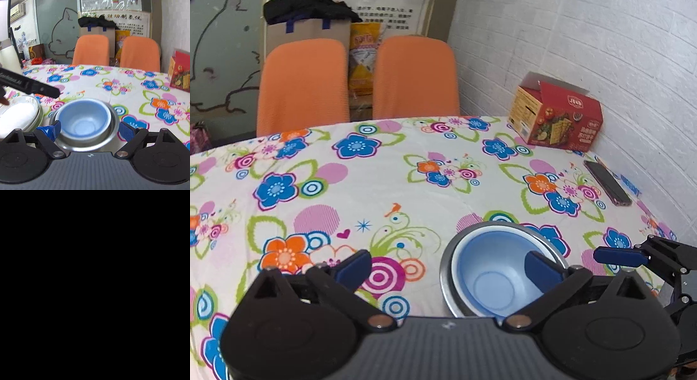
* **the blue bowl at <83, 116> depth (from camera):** 27.1 centimetres
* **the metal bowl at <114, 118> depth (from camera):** 22.0 centimetres
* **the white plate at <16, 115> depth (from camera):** 28.9 centimetres
